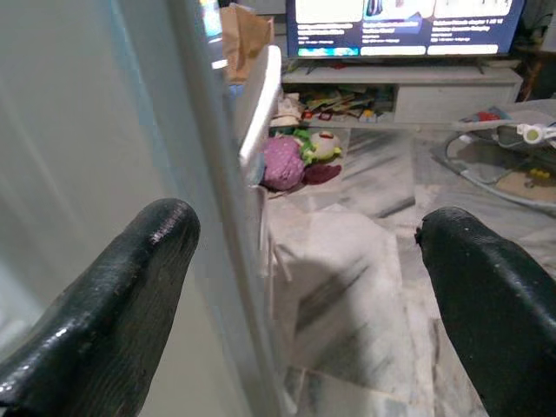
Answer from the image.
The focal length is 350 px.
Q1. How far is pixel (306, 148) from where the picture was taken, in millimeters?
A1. About 1530 millimeters.

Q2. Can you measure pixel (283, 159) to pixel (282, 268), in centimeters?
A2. About 47.5 centimeters.

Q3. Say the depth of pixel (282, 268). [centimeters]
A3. About 107.8 centimeters.

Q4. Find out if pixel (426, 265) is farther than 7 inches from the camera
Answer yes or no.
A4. No.

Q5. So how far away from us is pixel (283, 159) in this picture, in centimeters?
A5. About 137.7 centimeters.

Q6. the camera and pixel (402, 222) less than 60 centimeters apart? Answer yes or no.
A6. No.

